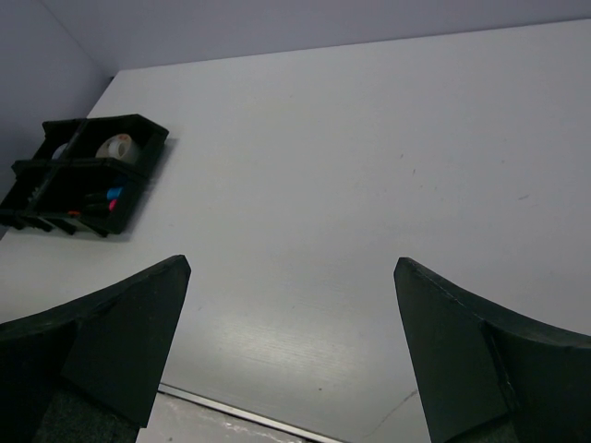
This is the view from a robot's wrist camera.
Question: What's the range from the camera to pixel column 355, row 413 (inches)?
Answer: About 15.9 inches.

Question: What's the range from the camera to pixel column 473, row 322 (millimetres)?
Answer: About 82 millimetres.

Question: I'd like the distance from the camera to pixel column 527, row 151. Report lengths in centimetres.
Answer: About 50.5 centimetres.

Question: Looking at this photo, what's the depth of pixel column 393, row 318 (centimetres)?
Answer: About 44.5 centimetres.

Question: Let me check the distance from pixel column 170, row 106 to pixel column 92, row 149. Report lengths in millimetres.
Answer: About 192 millimetres.

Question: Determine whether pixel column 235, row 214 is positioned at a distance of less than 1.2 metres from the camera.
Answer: Yes.

